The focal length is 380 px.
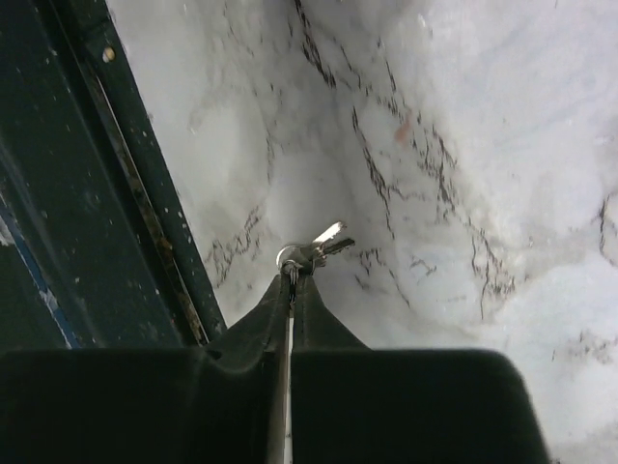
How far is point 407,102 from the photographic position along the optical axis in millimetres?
124

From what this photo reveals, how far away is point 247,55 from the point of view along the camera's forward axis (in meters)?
0.13

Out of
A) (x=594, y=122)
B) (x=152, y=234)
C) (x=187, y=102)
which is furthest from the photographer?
(x=152, y=234)

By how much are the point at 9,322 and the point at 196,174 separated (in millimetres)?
140

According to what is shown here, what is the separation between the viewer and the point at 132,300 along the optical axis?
0.18m

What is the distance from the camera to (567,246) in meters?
0.13

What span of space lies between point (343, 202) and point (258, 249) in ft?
0.13

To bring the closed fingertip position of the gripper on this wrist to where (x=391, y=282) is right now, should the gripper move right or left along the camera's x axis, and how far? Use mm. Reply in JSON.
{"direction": "right", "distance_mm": 37}

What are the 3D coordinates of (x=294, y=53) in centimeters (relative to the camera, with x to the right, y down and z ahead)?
(-0.6, -6.0, 12.6)

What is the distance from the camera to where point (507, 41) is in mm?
113

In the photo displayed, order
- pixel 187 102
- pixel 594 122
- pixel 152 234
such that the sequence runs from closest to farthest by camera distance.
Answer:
pixel 594 122
pixel 187 102
pixel 152 234

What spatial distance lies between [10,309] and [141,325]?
74 mm

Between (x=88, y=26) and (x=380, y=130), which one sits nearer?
(x=380, y=130)

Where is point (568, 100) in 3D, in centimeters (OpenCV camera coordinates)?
(7.8, -4.1, 11.4)

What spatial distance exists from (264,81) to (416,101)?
0.05 meters

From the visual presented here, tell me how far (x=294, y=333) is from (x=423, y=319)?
0.08 metres

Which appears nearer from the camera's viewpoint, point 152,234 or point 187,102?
point 187,102

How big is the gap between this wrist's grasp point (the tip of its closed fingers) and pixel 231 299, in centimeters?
3.3

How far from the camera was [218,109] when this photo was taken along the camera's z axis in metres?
0.14

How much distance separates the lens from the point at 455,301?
143 millimetres

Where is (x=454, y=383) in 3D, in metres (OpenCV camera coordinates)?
(0.012, 0.013, 0.032)

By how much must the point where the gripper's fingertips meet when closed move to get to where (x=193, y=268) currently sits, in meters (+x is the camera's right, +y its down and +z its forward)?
(-0.051, -0.003, 0.033)

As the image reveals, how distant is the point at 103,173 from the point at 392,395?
0.533ft

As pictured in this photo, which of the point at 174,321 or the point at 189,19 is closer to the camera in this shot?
the point at 189,19

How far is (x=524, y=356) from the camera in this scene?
145 millimetres

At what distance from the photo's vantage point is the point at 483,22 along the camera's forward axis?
0.368ft

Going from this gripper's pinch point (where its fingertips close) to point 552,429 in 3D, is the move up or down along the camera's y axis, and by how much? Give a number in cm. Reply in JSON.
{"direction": "down", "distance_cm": 6.0}
